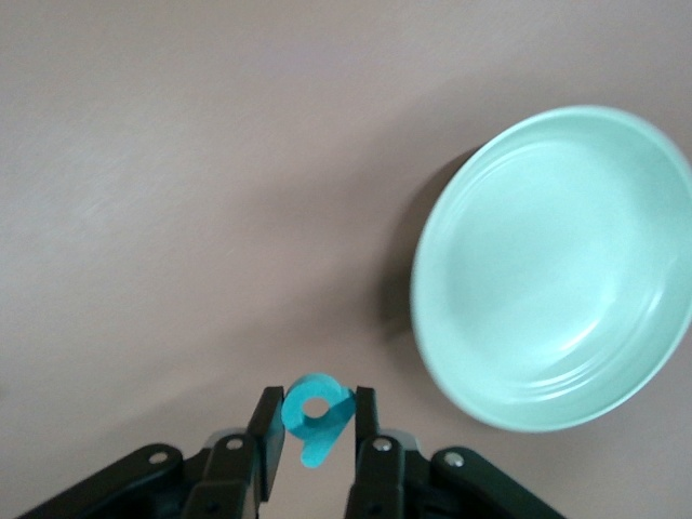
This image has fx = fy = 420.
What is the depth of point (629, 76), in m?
0.262
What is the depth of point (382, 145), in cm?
24.2
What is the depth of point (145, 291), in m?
0.233
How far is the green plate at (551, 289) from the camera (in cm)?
26.2
